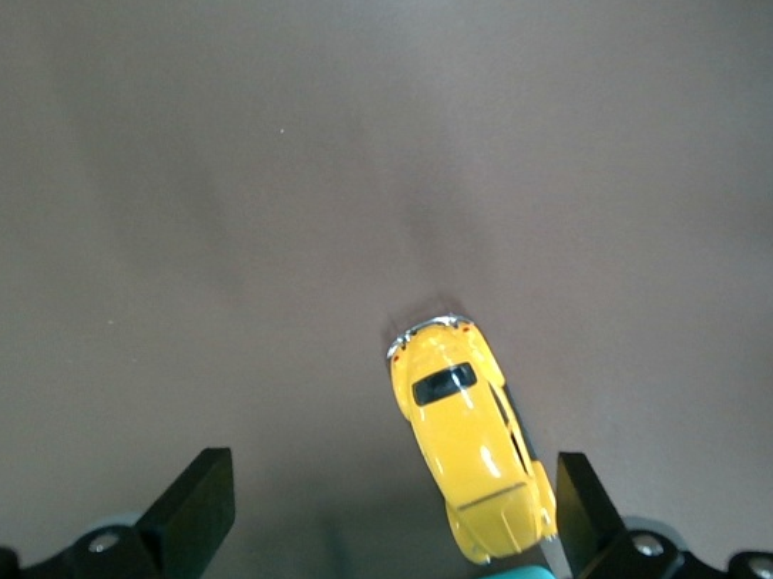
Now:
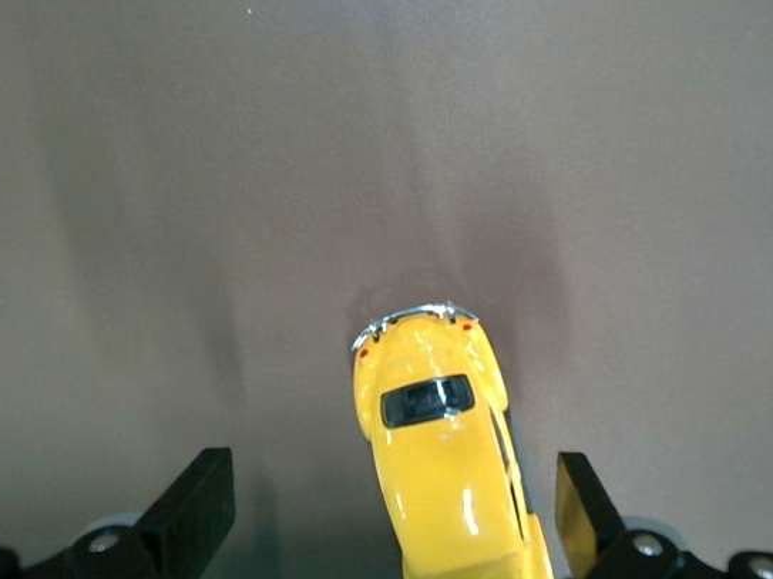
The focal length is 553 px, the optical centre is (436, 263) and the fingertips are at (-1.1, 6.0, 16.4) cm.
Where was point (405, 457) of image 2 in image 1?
[434, 425]
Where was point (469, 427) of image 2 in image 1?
[475, 398]
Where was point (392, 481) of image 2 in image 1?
[429, 446]
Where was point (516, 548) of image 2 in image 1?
[523, 479]
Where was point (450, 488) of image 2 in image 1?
[470, 444]
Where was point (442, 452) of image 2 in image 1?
[459, 418]
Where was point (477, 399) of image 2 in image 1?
[479, 377]
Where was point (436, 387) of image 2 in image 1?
[450, 374]
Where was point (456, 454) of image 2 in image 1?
[469, 418]
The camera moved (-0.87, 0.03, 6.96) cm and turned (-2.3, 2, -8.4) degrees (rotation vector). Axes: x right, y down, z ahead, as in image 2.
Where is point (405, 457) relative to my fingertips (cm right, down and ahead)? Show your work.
Match in image 1: (434, 425)
Lens distortion: small
Corrected for the turn = (434, 425) rotated by (2.3, -2, 8.4) degrees = (393, 398)
Shift in y = 398 - 457 = -59 px
Pixels from centre = 398 - 263 = 135 px
Depth = (focal length · move down - pixels from centre · move ahead) / shift = (553 · 0.03 - 135 · 6.96) / (-59) = (16.59 - 939.6) / (-59) = -923.01 / (-59) = 15.6 cm
Right of the camera = (x - centre x) · depth / focal length = (405 - 436) · 15.6 / 553 = -0.9 cm
Down from the camera = (y - centre y) · depth / focal length = (457 - 263) · 15.6 / 553 = 5.5 cm
From the fingertips = (right, down, depth) - fingertips = (-0.9, 5.5, 15.6) - (-1.1, 6.0, 16.4) = (0.2, -0.5, -0.8) cm
Would closing now pinch that exact spot? yes
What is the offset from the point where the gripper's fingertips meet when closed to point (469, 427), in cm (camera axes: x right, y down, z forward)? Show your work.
Match in image 1: (475, 398)
Lens distortion: small
Corrected for the turn = (475, 398) rotated by (2.3, -2, 8.4) degrees = (437, 377)
Shift in y = 377 - 427 = -50 px
Pixels from centre = 377 - 263 = 114 px
Depth = (focal length · move down - pixels from centre · move ahead) / shift = (553 · 0.03 - 114 · 6.96) / (-50) = (16.59 - 793.44) / (-50) = -776.85 / (-50) = 15.5 cm
Right of the camera = (x - centre x) · depth / focal length = (469 - 436) · 15.5 / 553 = 0.9 cm
Down from the camera = (y - centre y) · depth / focal length = (427 - 263) · 15.5 / 553 = 4.6 cm
From the fingertips = (right, down, depth) - fingertips = (0.9, 4.6, 15.5) - (-1.1, 6.0, 16.4) = (2.0, -1.4, -0.9) cm
Would closing now pinch that exact spot? maybe
